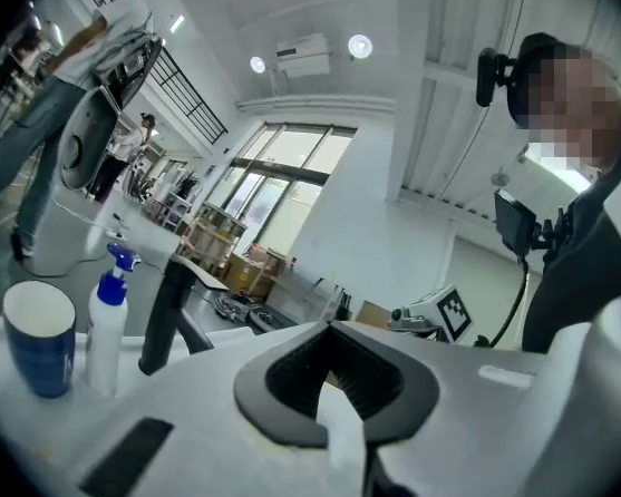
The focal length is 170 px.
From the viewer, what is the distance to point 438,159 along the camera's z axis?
5.224ft

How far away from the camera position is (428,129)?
4.336ft

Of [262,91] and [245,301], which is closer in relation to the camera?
[245,301]

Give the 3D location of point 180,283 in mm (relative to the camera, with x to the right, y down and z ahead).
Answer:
(-164, 45, 185)

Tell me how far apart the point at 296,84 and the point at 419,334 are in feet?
20.164

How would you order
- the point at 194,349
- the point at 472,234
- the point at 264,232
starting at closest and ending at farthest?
the point at 194,349, the point at 472,234, the point at 264,232

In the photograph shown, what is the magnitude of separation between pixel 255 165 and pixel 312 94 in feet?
8.689

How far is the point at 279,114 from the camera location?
4.432 meters

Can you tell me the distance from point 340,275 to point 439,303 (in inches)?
93.65

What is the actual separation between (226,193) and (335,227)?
3.374m

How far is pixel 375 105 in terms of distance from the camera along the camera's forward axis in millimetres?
2974

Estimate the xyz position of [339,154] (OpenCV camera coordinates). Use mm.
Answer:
(654, -2222, 3562)

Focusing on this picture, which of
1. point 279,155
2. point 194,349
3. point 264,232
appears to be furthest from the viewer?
point 279,155

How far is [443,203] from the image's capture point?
2.171 m

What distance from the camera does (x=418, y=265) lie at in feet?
7.112

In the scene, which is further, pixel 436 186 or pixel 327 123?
pixel 327 123

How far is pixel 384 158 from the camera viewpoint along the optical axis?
2821 millimetres

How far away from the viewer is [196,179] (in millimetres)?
4165

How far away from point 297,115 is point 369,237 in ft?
14.509

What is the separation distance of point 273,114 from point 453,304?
639.1cm

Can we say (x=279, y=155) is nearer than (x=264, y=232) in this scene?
No

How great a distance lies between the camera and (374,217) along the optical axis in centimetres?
258.4

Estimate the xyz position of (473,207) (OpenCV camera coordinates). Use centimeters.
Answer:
(250.5, -60.8, 186.7)
